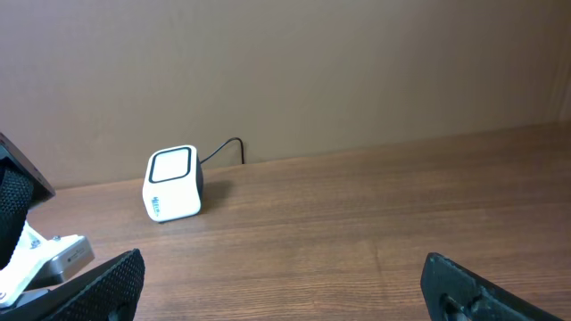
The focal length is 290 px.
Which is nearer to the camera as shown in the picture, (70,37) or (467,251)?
(467,251)

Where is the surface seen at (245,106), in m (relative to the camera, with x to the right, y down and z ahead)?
(-0.077, -0.110, 0.600)

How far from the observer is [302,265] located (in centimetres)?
34.9

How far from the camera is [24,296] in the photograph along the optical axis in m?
0.197

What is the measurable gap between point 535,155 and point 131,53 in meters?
0.758

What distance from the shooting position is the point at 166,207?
47.7 cm

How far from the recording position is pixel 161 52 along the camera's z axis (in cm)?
55.8

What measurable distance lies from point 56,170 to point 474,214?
0.853 meters

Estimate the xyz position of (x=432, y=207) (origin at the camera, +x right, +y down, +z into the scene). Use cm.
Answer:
(21.2, 6.8, 40.9)

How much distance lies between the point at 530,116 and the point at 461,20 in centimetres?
25.7

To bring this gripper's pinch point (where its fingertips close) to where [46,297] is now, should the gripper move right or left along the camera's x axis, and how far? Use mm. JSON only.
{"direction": "left", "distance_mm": 52}

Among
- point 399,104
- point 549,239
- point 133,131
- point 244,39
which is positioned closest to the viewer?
point 549,239

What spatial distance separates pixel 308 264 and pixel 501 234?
0.234 m

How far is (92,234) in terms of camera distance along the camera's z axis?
0.490 meters

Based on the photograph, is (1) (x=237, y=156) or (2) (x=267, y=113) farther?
(1) (x=237, y=156)

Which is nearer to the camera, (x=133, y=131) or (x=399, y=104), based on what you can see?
(x=399, y=104)

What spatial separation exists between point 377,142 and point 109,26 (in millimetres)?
580

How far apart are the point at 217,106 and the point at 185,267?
1.105 feet

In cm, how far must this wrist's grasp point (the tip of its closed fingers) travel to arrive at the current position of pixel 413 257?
29.3

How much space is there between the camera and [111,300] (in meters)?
0.078

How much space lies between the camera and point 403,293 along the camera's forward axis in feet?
0.957

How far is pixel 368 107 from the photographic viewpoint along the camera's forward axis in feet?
1.944

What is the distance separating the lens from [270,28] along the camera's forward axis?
533 millimetres

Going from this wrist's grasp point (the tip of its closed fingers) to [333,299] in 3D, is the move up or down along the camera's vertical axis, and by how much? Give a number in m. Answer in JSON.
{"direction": "down", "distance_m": 0.110}

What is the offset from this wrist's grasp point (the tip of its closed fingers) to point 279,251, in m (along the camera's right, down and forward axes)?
(-0.004, 0.085, 0.282)

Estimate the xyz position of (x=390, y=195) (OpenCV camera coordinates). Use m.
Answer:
(0.169, 0.057, 0.453)

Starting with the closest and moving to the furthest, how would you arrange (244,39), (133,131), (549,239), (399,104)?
(549,239)
(244,39)
(399,104)
(133,131)
